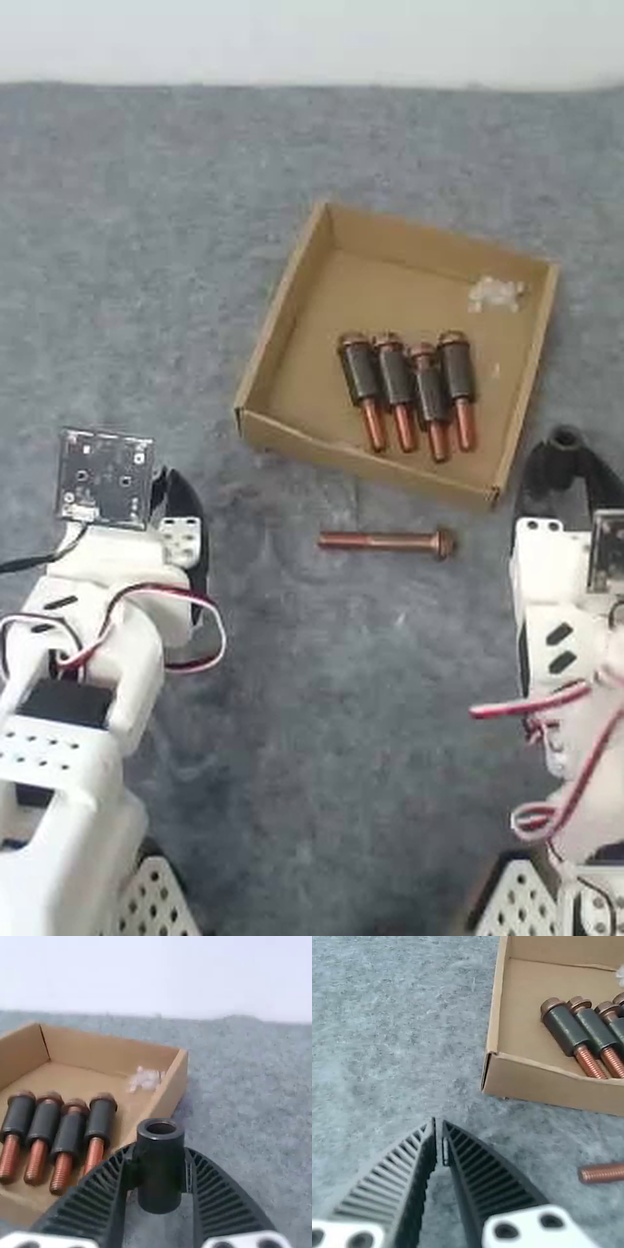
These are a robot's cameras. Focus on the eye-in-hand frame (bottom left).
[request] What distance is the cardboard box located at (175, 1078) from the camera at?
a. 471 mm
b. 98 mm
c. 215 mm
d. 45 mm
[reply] c
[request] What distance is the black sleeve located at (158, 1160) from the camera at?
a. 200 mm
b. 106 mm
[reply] b
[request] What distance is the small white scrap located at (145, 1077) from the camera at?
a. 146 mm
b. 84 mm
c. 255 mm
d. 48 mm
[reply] c
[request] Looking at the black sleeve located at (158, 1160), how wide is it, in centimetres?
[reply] 1.8 cm
